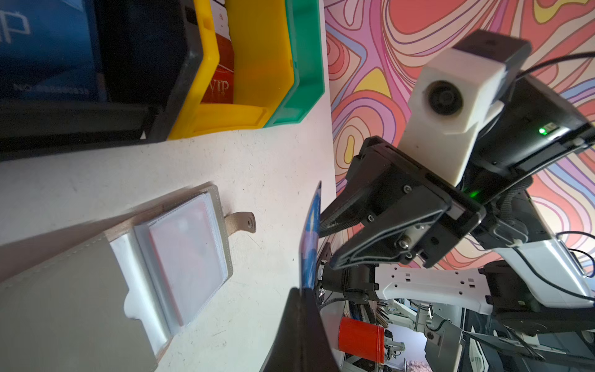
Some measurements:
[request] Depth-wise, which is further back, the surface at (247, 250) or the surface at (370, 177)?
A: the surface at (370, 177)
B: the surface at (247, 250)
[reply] B
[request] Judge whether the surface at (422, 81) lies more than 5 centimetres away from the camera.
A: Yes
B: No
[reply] A
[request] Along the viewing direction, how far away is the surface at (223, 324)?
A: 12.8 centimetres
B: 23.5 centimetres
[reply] B
